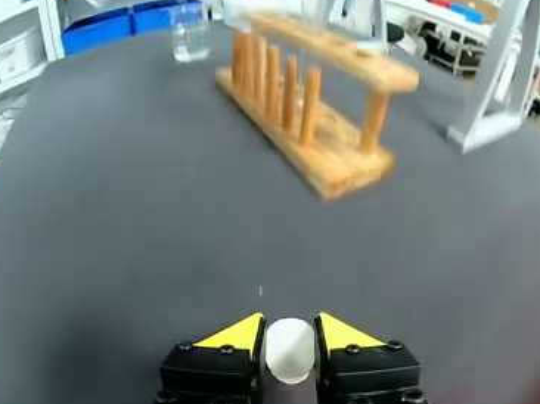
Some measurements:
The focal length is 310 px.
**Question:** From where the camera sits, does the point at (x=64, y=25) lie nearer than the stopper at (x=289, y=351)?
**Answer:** Nope

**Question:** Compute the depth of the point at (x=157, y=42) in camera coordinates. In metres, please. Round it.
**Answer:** Approximately 0.55 metres

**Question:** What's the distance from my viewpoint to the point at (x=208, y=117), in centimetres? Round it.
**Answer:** Approximately 30 centimetres

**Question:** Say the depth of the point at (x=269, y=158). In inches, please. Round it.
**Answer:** Approximately 10 inches

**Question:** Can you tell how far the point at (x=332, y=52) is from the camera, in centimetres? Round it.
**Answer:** Approximately 20 centimetres

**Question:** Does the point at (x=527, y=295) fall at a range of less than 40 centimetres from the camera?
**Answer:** Yep

